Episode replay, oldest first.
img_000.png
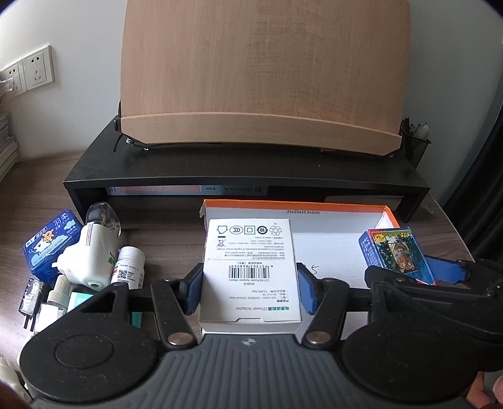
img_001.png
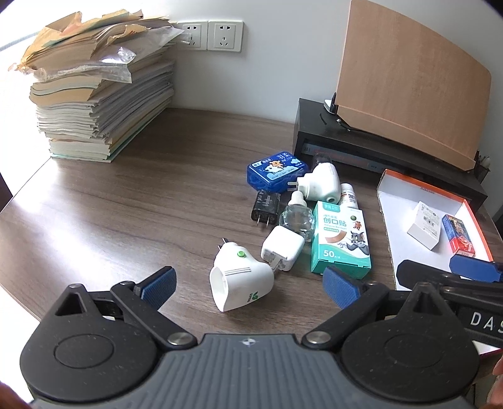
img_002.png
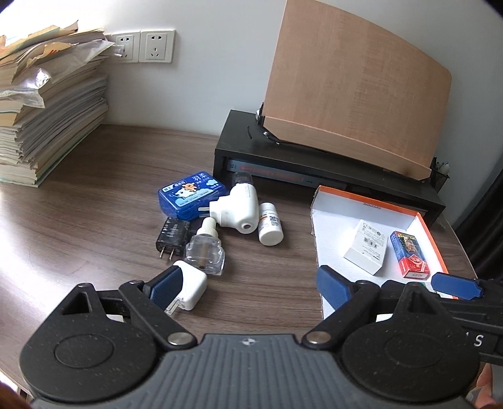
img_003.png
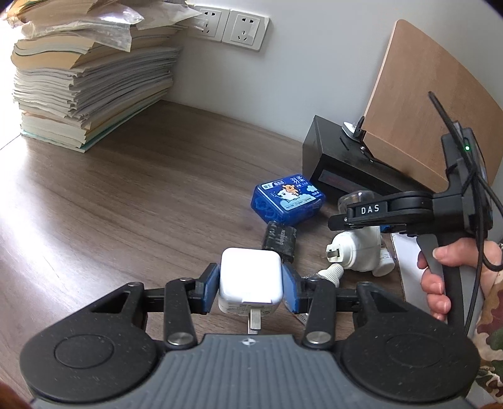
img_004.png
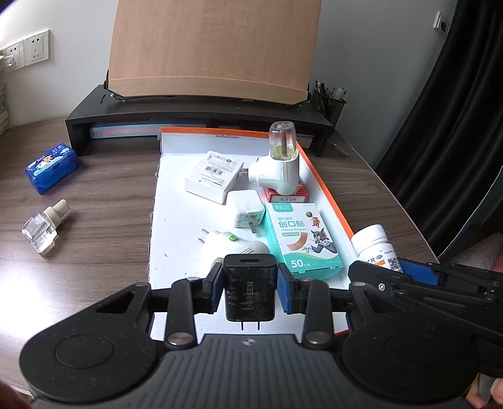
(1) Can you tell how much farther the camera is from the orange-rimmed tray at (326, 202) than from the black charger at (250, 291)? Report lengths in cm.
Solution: Approx. 16.2 cm
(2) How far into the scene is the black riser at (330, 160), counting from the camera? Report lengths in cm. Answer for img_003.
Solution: Approx. 30.9 cm
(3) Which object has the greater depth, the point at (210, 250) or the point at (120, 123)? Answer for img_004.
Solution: The point at (120, 123)
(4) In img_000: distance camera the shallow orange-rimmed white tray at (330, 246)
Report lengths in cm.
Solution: Approx. 27.5 cm
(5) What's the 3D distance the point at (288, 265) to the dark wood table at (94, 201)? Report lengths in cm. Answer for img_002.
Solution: Approx. 31.5 cm
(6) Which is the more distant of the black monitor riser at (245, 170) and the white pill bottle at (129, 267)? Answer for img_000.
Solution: The black monitor riser
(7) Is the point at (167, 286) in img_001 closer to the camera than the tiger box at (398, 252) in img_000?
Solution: Yep
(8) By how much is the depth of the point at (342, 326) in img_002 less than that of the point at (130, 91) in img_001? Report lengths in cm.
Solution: 31.9 cm
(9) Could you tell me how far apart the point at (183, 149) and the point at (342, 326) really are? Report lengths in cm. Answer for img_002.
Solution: Approx. 47.1 cm
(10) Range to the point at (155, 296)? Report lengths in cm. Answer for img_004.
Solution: Approx. 9.2 cm
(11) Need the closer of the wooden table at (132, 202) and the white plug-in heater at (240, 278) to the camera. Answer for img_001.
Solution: The white plug-in heater
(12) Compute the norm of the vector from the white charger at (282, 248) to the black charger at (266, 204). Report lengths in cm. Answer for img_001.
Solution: Approx. 7.7 cm
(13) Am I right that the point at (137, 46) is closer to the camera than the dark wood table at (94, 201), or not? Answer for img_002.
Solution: Nope
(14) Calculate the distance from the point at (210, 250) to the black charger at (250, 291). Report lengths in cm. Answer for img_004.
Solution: Approx. 8.6 cm
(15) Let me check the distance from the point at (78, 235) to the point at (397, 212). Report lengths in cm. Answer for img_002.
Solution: Approx. 53.8 cm
